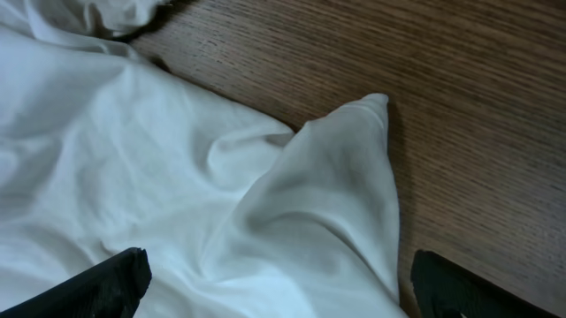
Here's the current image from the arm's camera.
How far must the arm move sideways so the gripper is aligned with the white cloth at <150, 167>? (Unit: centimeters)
Something like 7.8 cm to the left.
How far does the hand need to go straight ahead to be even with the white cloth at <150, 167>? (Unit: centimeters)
8.1 cm ahead.
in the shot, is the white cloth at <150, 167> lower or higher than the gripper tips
In the shot, the white cloth at <150, 167> appears higher than the gripper tips.
